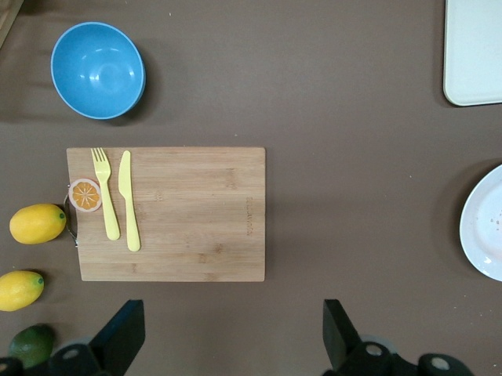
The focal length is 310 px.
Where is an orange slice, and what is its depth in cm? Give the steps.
Pixel: (84, 192)
Opposite edges: (85, 178), (85, 211)
Size in pixels = 211 - 178 = 33 px
True size ≈ 5.7 cm
Distance = focal length · true size / size in pixels = 310 · 5.7 / 33 = 53.5 cm
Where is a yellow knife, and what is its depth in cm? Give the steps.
Pixel: (124, 171)
Opposite edges: (122, 155), (133, 250)
Size in pixels = √((133 - 122)² + (250 - 155)²) = 96 px
True size ≈ 16.8 cm
Distance = focal length · true size / size in pixels = 310 · 16.8 / 96 = 54.2 cm
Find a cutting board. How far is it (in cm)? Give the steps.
Pixel: (199, 196)
Opposite edges: (76, 214), (264, 214)
Size in pixels = 264 - 76 = 188 px
True size ≈ 32.6 cm
Distance = focal length · true size / size in pixels = 310 · 32.6 / 188 = 53.8 cm
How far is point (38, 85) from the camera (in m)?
0.497
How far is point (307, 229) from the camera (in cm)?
54.1
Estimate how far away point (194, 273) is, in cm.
54.4
